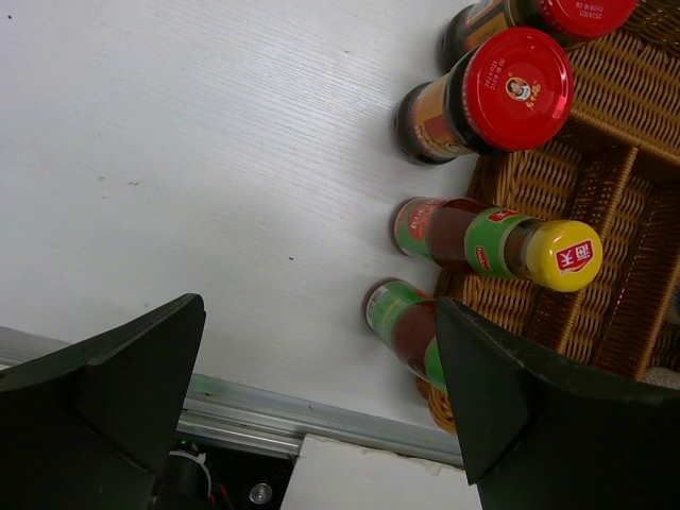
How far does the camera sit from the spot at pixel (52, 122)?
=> 308 mm
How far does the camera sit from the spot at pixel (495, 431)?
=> 93 mm
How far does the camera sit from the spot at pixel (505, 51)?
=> 224 mm
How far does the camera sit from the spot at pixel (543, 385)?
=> 72 mm
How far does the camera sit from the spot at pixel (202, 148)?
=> 329 mm
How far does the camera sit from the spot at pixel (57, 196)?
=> 316 mm
